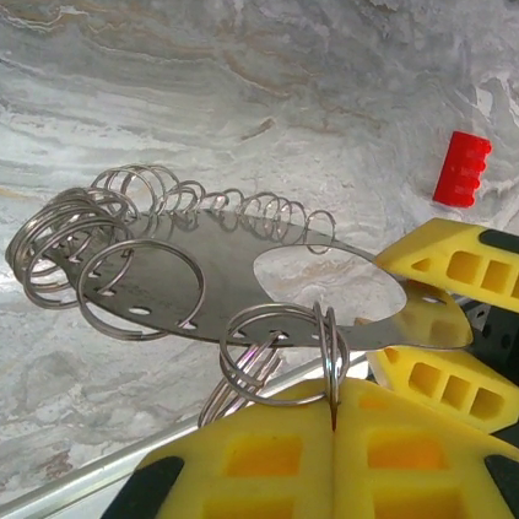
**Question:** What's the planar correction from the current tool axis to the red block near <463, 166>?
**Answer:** 4.5 in to the right, 2.4 in down

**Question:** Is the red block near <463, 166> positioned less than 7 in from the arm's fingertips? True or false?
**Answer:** false

